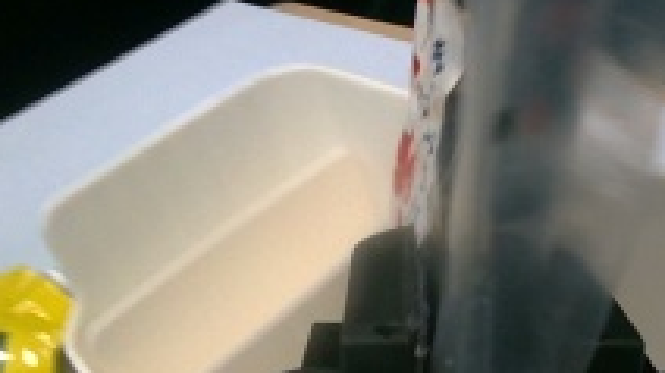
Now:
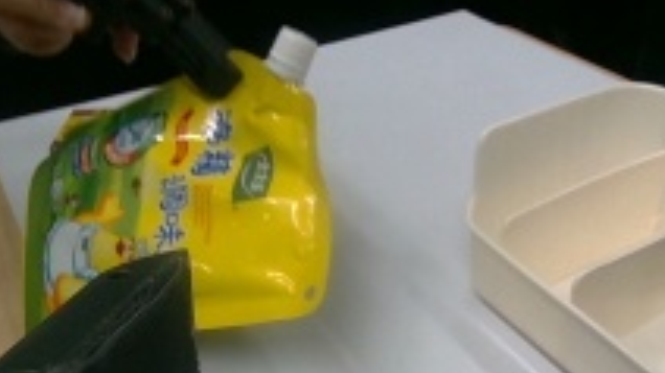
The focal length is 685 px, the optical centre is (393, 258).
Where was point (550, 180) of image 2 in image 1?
[204, 230]
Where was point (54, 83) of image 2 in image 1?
out of view
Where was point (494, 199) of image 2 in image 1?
[110, 287]
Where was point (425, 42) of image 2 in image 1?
[174, 53]
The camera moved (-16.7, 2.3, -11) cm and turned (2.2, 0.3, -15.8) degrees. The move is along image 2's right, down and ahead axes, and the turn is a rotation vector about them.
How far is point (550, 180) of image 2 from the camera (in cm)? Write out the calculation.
Same point in image 1: (204, 230)
Lens distortion: small
With the camera's turn undone = (204, 230) rotated by (-2.2, -0.3, 15.8) degrees = (212, 205)
Parallax in x = 212 - 550 = -338 px
Pixels from centre = 212 - 393 = -181 px
Depth = (focal length * move right - pixels from centre * move ahead) / parallax = (685 * (-16.7) - (-181) * (-11)) / (-338) = (-11439.5 - 1991) / (-338) = -13430.5 / (-338) = 39.7 cm
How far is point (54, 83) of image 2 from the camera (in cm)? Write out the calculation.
Same point in image 1: out of view, so can't triangulate
Depth: about 128.6 cm
